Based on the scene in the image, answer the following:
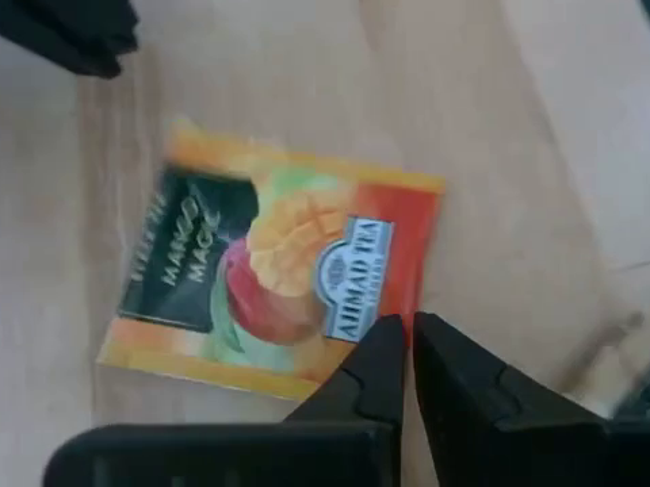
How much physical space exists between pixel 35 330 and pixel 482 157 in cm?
13.2

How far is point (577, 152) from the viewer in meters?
0.12

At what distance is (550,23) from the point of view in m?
0.14

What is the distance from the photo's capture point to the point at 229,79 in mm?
140

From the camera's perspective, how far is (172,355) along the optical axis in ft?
0.38

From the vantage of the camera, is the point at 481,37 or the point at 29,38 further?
the point at 481,37

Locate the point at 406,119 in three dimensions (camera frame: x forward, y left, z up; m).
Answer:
(0.130, -0.025, 0.037)

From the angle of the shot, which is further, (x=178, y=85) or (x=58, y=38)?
(x=178, y=85)

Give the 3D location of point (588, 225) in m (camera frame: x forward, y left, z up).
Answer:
(0.116, -0.073, 0.005)

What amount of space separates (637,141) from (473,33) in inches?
2.37

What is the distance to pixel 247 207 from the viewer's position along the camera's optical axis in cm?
12.4

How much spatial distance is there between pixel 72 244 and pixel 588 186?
0.15 m

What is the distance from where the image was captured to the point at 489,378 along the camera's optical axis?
6.8 centimetres

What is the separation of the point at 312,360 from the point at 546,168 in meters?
0.09

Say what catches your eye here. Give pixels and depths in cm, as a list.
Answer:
- orange tea packet (275, 276): 11.6 cm

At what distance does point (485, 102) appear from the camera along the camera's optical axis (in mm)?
130

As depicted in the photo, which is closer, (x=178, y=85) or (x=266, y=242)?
(x=266, y=242)

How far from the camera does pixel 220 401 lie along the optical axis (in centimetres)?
11.3
